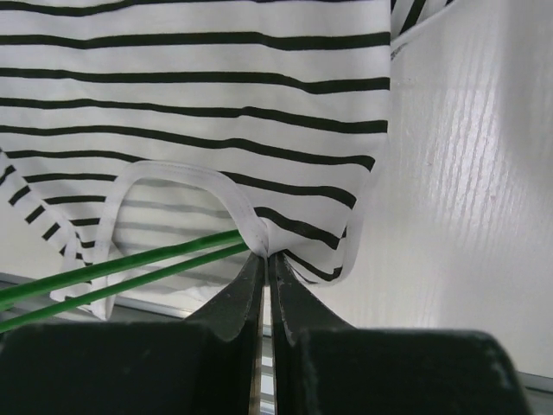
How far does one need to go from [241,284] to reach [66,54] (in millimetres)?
187

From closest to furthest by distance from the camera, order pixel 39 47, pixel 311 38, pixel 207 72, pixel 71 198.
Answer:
pixel 311 38 < pixel 207 72 < pixel 39 47 < pixel 71 198

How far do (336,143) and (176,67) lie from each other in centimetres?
9.6

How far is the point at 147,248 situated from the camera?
265 millimetres

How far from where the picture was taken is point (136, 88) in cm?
19.5

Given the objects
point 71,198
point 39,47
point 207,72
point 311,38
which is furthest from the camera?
point 71,198

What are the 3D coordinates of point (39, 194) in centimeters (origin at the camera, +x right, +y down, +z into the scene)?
(-18.3, -1.3, 25.9)

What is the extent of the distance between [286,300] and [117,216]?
0.21 meters

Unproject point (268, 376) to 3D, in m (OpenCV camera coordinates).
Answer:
(-0.002, 0.047, 0.095)

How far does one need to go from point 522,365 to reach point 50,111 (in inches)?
13.48

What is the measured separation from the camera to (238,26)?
6.51 inches

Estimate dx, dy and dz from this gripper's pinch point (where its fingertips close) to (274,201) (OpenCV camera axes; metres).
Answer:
(0.002, -0.026, 0.047)

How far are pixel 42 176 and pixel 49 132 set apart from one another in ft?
0.14

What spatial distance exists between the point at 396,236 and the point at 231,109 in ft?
0.40

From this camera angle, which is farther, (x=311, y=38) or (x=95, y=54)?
(x=95, y=54)

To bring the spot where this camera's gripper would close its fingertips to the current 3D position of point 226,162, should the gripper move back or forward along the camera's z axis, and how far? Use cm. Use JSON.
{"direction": "forward", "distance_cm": 5.1}

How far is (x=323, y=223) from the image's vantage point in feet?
0.64

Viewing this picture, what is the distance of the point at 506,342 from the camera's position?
8.21 inches

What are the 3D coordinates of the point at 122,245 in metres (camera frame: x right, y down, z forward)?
(-0.124, 0.028, 0.270)

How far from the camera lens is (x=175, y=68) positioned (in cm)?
18.3

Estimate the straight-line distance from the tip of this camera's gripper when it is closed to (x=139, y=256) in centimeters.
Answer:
6.9

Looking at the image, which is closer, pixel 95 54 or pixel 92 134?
pixel 95 54

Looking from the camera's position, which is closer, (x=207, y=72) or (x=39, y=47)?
(x=207, y=72)

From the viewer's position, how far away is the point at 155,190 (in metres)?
0.24

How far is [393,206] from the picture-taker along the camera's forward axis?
0.20 m

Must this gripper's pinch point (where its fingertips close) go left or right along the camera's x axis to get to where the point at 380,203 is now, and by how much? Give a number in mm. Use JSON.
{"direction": "right", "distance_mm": 66}

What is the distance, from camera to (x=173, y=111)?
196mm
